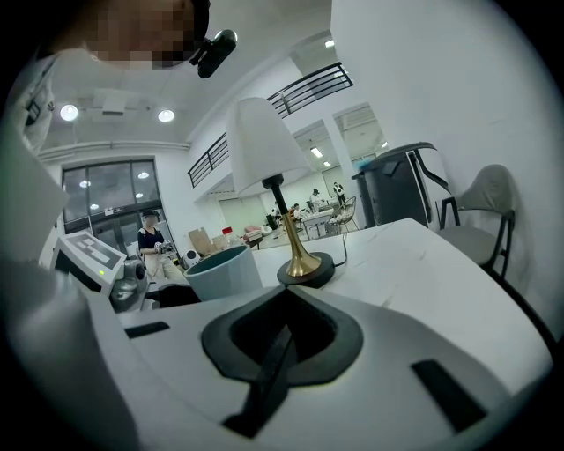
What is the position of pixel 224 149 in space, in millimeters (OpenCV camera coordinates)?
(-1864, -2343, 3614)

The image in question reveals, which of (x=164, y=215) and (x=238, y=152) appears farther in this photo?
(x=164, y=215)

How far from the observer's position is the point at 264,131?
19.9 centimetres

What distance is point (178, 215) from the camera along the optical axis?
13.567 ft

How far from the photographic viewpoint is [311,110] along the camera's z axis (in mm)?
2235

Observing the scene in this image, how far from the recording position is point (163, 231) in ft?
12.377

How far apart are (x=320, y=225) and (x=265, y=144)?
309.6cm

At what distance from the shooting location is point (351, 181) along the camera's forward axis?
7.686ft

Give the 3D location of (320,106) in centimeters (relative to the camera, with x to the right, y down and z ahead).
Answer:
(72.5, -240.4, 212.7)

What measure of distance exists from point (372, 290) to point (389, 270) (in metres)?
0.056

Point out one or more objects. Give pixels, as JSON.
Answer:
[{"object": "cup", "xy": [222, 272]}]

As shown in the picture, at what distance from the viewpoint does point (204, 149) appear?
4.011 metres

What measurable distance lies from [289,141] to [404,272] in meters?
0.296

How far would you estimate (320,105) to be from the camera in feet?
6.964

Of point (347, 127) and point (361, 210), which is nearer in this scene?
point (361, 210)

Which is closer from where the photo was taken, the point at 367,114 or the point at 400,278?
the point at 400,278

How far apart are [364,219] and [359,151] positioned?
479.7 centimetres

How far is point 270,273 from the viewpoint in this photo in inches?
14.19
